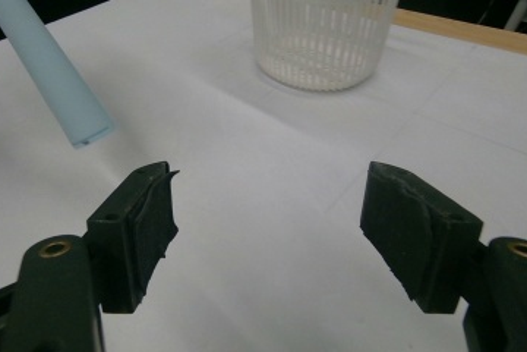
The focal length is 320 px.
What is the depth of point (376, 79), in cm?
30.4
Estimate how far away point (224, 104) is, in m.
0.297
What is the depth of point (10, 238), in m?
0.215
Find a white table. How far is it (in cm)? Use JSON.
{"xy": [262, 147], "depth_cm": 25.4}
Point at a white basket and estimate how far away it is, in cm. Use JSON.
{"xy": [324, 40], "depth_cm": 25.6}
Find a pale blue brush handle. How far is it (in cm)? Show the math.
Location: (53, 78)
Endpoints: (31, 75), (64, 55)
Span in the image = √((64 − 31)² + (75 − 55)²) = 39 px
Real span ≈ 2.4 cm
Depth = focal length × real span ÷ span in the image = 320 × 2.4 ÷ 39 = 19.7 cm
